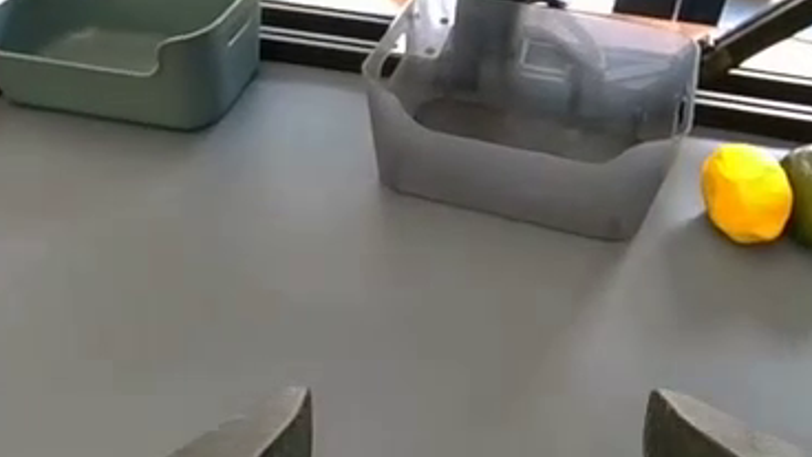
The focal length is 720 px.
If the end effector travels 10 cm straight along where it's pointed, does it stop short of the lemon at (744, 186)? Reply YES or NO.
YES.
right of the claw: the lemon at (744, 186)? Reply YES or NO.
YES.
